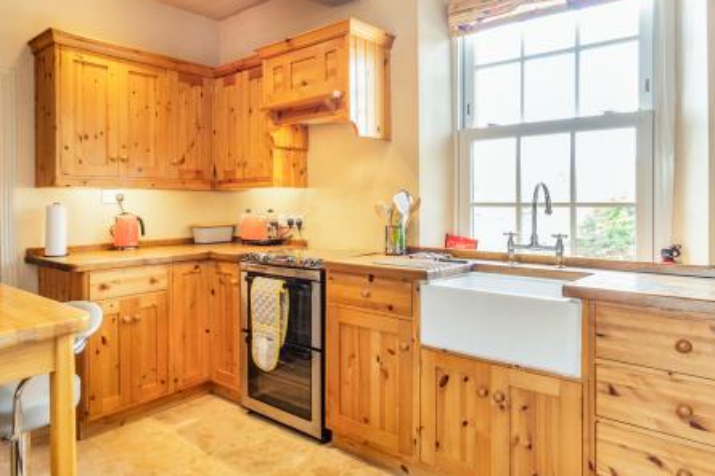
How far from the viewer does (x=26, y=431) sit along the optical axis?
5.23 ft

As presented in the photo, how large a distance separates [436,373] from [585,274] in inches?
32.6

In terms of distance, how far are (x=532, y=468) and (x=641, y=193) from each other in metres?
1.34

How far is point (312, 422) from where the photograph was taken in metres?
2.80

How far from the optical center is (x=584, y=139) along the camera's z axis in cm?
261

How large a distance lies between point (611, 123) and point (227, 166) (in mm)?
2517

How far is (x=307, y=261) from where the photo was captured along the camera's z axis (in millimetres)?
2744

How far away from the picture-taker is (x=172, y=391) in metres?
3.16

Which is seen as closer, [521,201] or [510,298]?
[510,298]

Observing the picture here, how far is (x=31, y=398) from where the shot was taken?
1.61 m

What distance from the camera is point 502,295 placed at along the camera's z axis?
207 centimetres

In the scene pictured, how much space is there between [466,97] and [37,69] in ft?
8.92

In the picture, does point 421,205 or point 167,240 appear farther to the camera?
point 167,240

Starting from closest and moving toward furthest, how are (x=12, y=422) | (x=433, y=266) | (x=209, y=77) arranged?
(x=12, y=422)
(x=433, y=266)
(x=209, y=77)

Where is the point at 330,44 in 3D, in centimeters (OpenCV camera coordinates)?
(-17, -114, 279)

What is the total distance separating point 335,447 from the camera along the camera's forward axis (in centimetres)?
274

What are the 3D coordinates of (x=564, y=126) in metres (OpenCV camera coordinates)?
(1.08, -0.60, 2.65)

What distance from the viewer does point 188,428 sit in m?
2.92

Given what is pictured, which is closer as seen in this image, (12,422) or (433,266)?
(12,422)

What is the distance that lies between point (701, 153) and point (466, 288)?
44.9 inches

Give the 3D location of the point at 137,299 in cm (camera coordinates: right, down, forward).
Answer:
(-133, 36, 293)

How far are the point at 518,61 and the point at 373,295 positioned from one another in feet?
5.08

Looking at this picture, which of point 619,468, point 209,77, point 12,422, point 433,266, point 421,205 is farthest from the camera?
point 209,77
